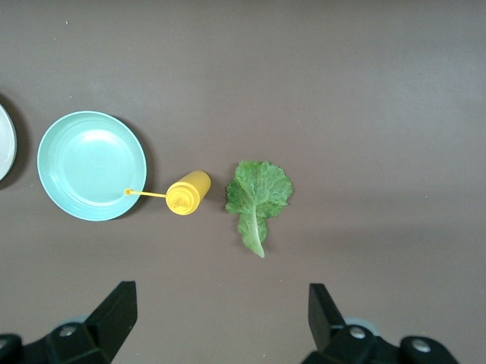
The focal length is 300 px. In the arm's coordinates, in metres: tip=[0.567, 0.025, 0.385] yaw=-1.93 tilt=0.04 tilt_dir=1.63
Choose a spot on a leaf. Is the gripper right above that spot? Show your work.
Leaf: pixel (259, 192)
Going straight down, the gripper lands at: (244, 189)
Gap right in the image: about 0.026 m
Gap up in the image: about -0.007 m
Image right, in the arm's axes = (cos(yaw), sin(yaw)) = (cos(-1.93), sin(-1.93)) = (-0.352, -0.936)
Image up, in the arm's axes = (-sin(yaw), cos(yaw)) = (0.936, -0.352)
Move = gap right * image right + gap up * image up = 0.026 * (-0.352, -0.936) + (-0.007) * (0.936, -0.352) = (-0.016, -0.022) m
New position = tip + move = (0.567, 0.025) + (-0.016, -0.022) = (0.551, 0.003) m
Length of the move = sqrt((-0.016)^2 + (-0.022)^2) = 0.027 m
Lined up (within 0.02 m)? 0.027 >= 0.02, so no
